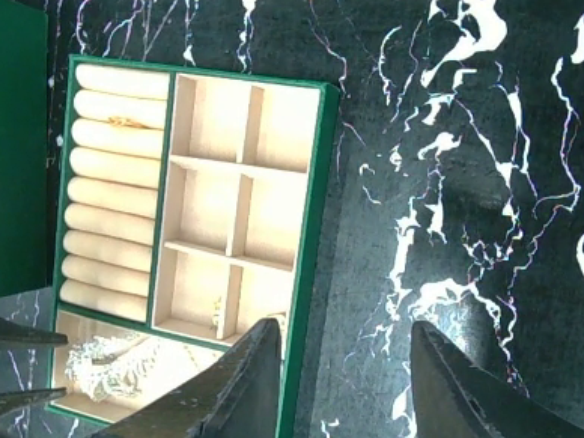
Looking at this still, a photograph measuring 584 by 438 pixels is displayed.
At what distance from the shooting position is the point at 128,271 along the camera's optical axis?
351 mm

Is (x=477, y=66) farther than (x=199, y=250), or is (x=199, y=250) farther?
(x=199, y=250)

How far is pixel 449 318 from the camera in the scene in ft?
1.003

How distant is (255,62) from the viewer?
33.8cm

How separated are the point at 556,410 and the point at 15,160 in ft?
1.109

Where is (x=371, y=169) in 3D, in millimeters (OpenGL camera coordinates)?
(43, 27, -317)

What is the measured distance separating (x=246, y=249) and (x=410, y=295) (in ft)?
0.315

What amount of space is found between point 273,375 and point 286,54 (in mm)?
232

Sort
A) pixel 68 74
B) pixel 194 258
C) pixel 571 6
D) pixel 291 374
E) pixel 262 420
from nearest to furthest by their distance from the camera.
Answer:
pixel 262 420
pixel 571 6
pixel 291 374
pixel 194 258
pixel 68 74

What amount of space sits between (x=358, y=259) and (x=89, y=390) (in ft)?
0.642

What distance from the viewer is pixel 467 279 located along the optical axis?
0.988 ft

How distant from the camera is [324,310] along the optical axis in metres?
0.330

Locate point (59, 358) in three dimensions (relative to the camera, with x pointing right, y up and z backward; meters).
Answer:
(-0.143, -0.087, -0.373)

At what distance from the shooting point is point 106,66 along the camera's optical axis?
348 millimetres

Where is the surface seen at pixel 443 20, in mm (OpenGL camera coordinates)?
(77, 101, -300)

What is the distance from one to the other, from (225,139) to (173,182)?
3.8 centimetres

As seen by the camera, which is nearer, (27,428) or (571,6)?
(571,6)

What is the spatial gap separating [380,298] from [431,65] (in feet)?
0.413

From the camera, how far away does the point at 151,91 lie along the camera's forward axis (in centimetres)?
33.9

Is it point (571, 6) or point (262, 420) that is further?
point (571, 6)

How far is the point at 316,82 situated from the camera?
320 mm

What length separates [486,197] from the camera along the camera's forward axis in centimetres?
29.6

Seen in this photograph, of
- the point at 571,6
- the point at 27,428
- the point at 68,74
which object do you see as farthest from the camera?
the point at 27,428
